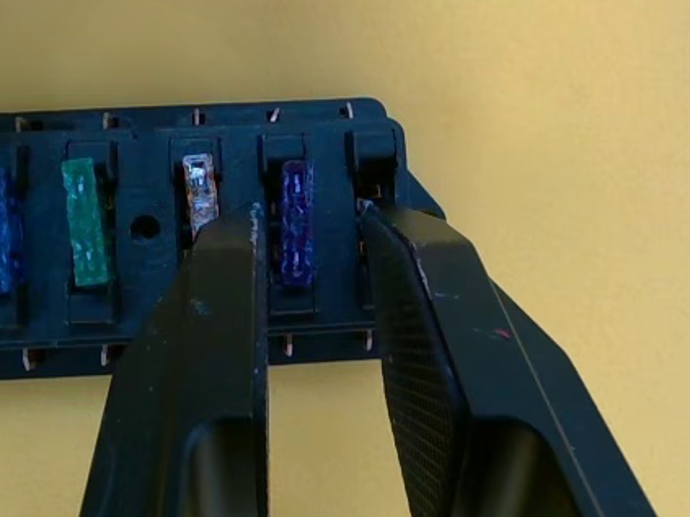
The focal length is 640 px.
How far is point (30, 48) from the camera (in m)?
0.14
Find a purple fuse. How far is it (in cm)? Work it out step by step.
Pixel: (296, 207)
Edge pixels: (297, 160), (297, 287)
Size in pixels = 287 - 160 = 127 px
Physical size ≈ 2.1 cm
Distance = focal length × physical size / size in pixels = 640 × 2.1 / 127 = 10.6 cm
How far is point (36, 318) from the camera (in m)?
0.11
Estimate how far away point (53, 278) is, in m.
0.11
